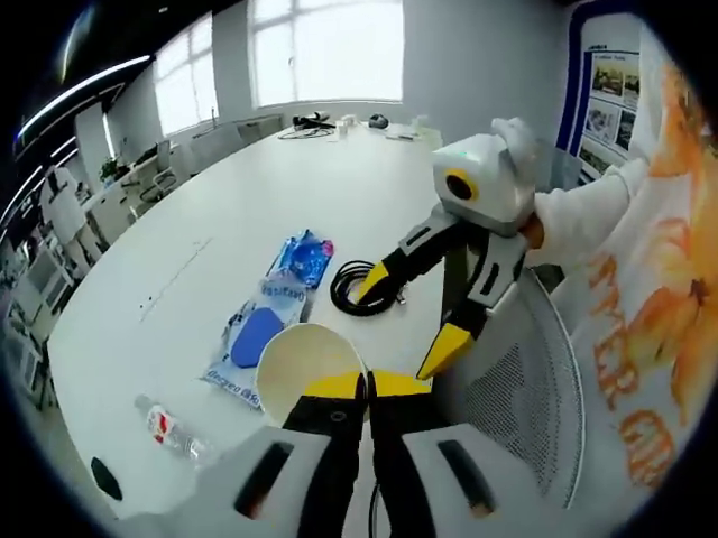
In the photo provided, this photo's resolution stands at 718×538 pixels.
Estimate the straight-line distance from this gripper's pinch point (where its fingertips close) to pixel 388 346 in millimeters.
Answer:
223

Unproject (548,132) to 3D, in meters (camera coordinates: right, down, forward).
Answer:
(1.743, -1.291, 1.490)

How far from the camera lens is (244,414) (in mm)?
245

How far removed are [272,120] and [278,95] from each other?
41.3 cm

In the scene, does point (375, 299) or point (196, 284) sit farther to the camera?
point (196, 284)

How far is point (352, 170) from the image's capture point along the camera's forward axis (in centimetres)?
81.3

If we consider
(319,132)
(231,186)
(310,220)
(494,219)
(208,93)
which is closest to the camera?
(494,219)

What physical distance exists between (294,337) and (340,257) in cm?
34.3

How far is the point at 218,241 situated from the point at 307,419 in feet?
1.913

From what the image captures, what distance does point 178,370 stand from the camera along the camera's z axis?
0.895ft

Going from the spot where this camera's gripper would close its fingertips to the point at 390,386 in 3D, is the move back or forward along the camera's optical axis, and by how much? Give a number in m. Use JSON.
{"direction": "back", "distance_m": 0.033}

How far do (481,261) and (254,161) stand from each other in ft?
3.683

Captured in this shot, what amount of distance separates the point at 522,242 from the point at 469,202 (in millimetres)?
52

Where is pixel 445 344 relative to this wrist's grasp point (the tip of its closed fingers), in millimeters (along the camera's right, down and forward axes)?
(57, 2, 25)

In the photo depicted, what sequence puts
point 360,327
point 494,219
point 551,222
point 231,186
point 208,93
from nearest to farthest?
point 494,219, point 551,222, point 360,327, point 231,186, point 208,93

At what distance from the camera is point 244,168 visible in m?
0.897

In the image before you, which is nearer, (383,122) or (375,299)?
(375,299)

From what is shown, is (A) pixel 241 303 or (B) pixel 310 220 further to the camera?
(B) pixel 310 220

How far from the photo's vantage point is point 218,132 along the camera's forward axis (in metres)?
1.314

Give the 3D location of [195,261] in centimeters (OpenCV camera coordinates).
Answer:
(-40.9, -1.3, 46.1)

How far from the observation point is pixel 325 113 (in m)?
1.462

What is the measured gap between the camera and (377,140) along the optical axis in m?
1.163

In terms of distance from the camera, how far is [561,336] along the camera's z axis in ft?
0.554

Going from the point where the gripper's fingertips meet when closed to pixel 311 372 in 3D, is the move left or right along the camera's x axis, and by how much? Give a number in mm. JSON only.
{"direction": "left", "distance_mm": 31}

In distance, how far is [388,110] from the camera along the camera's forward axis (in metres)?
1.911

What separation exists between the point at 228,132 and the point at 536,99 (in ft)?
8.807

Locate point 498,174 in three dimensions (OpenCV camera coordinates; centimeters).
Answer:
(8.6, -6.1, 12.9)
